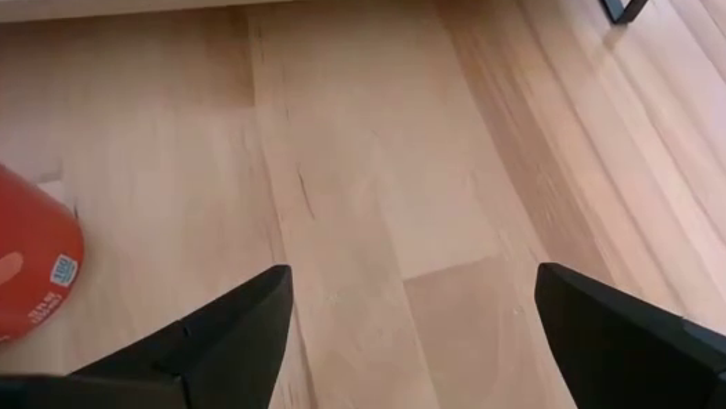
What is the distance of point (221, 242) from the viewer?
0.195m

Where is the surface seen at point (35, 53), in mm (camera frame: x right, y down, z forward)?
(-167, -77, 232)

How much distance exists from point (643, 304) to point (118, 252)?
0.191 m

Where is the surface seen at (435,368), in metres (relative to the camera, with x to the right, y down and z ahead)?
(0.029, 0.065, 0.177)

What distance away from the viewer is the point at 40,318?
175 mm

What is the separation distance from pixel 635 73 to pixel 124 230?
0.270m

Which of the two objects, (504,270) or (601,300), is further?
(504,270)

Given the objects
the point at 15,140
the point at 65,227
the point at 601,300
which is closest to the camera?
the point at 601,300

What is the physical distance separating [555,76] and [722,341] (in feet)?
0.660

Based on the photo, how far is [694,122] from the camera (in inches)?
9.00

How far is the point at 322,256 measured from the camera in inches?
7.64

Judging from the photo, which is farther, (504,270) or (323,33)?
(323,33)

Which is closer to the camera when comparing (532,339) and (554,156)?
(532,339)

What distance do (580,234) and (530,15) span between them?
0.438 ft

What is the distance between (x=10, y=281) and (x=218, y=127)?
0.336ft

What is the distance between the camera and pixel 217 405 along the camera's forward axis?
0.224ft

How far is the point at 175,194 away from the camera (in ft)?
0.667

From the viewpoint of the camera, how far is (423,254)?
7.70 inches

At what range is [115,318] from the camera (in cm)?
18.1

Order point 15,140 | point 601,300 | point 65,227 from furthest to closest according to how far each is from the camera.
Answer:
point 15,140
point 65,227
point 601,300

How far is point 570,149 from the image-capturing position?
21.9 centimetres

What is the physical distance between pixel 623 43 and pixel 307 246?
0.212 metres

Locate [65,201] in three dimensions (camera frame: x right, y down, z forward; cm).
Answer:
(-13.1, -0.2, 20.0)
